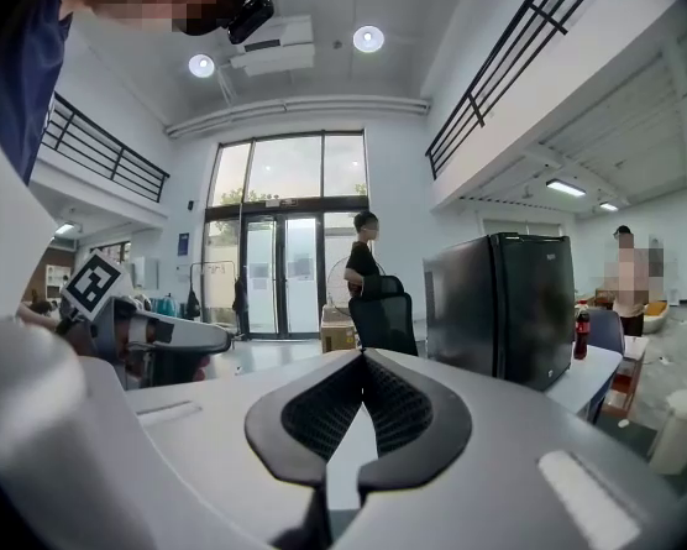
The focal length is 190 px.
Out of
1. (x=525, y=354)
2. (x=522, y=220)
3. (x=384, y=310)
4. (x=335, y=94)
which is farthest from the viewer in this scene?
(x=522, y=220)

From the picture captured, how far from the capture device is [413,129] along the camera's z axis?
317.5 centimetres

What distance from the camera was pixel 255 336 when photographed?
3.406m

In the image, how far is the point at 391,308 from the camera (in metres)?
1.347

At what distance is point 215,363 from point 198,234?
2549 mm

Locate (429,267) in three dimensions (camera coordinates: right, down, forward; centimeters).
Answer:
(31.8, -2.5, 64.7)

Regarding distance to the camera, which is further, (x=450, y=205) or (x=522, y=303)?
(x=450, y=205)

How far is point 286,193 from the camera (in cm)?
349.4

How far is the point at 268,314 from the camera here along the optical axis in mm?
3431

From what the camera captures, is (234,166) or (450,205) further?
(234,166)

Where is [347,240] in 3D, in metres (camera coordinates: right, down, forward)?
(0.077, -0.653, 3.474)

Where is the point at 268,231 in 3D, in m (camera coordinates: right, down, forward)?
(-1.460, -0.819, 3.471)

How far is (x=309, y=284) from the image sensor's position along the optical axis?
3439 millimetres

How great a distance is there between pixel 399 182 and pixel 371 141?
3.617 feet

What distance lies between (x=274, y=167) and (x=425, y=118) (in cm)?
354.5

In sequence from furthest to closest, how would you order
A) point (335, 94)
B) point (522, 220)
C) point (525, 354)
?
point (522, 220)
point (335, 94)
point (525, 354)

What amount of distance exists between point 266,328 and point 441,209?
402.2 centimetres

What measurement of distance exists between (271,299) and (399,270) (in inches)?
94.95

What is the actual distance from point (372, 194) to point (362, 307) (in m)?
2.600

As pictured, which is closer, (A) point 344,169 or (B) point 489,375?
(B) point 489,375

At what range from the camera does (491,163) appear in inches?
60.88

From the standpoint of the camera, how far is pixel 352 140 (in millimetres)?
3505

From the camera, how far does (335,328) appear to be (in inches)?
101.80
